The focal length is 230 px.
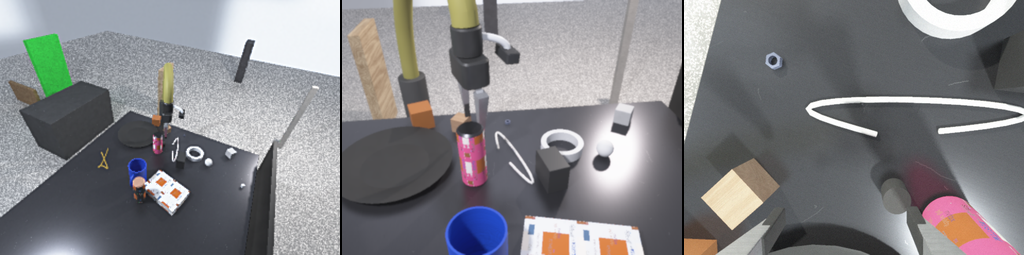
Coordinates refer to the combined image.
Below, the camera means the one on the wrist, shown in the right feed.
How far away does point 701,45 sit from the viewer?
0.94 meters

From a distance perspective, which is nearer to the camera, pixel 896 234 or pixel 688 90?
pixel 896 234

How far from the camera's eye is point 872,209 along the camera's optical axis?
0.754 ft

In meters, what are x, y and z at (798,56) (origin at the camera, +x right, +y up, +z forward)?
(-0.052, 0.066, 0.217)

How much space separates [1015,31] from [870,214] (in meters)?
0.21

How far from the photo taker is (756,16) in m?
0.21

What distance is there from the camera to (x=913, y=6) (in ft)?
0.60

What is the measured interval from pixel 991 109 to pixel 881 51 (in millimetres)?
115

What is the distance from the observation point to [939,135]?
0.717 ft

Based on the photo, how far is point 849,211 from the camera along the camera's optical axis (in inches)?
9.10

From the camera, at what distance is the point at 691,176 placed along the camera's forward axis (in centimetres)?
23.5

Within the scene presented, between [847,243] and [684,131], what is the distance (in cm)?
103.4

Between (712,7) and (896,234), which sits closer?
(896,234)

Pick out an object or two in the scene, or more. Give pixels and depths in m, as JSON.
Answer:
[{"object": "cap", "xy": [895, 196], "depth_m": 0.202}, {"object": "block", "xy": [740, 192], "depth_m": 0.194}, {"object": "nut", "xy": [769, 59], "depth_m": 0.214}]

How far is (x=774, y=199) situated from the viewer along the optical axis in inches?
9.20

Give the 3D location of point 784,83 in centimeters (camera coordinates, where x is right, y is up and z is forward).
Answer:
(-6.6, 4.2, 22.0)

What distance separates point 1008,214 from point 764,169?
0.796ft
